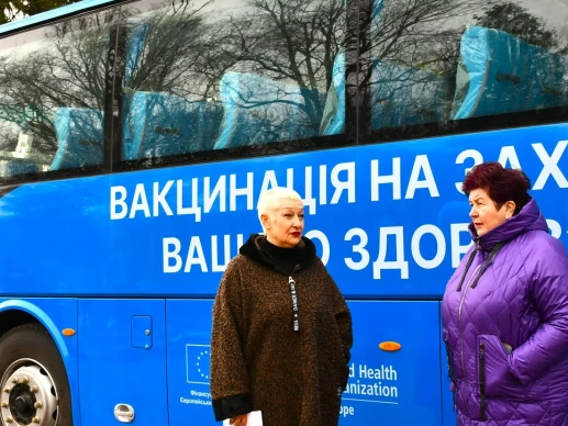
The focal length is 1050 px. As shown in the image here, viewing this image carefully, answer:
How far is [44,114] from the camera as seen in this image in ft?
22.9

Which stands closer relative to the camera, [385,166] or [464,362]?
[464,362]

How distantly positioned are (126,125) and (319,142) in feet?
5.17

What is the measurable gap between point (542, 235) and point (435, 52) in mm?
1434

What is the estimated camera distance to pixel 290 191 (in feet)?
14.2

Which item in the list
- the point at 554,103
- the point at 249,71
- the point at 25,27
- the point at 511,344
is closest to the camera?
the point at 511,344

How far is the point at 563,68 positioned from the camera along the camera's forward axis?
15.0 feet

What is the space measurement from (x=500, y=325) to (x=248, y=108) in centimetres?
240

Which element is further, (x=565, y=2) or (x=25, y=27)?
(x=25, y=27)

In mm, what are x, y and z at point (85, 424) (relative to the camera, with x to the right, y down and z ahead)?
(-1280, 1361, 6767)

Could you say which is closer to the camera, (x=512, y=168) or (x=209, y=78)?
(x=512, y=168)

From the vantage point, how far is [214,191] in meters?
5.88

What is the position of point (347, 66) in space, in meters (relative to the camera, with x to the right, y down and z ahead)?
(0.33, -0.75, 5.36)

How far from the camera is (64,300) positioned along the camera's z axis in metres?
6.79

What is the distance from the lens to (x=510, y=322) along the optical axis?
3.83 metres

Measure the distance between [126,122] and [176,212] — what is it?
2.52 ft

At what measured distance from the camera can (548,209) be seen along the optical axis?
14.9 ft

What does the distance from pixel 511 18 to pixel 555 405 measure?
187 centimetres

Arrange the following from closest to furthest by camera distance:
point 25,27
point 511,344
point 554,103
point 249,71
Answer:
point 511,344 < point 554,103 < point 249,71 < point 25,27

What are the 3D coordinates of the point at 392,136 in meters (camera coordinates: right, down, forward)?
(0.53, -0.37, 5.11)

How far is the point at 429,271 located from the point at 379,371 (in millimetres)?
587

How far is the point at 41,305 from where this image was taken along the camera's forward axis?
273 inches

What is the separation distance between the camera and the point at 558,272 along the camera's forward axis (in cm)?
379
